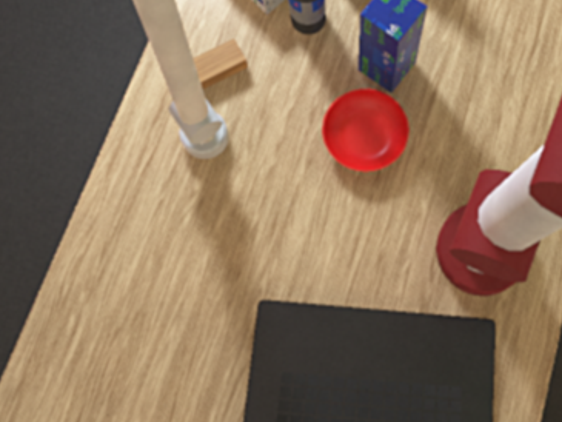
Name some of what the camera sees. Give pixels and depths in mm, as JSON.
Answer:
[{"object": "block", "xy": [219, 63], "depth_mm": 1338}, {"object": "bowl", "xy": [365, 130], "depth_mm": 1324}]

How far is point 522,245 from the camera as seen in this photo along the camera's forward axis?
996 millimetres

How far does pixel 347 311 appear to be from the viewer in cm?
125.4

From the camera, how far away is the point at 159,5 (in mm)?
878

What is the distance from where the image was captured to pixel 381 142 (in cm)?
131.7

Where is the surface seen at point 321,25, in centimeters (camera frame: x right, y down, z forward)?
(6.6, -31.1, 135.8)

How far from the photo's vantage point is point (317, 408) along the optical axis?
122.6 cm

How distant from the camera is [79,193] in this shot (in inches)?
86.89

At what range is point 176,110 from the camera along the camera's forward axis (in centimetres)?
123.0

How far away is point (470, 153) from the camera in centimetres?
130.6
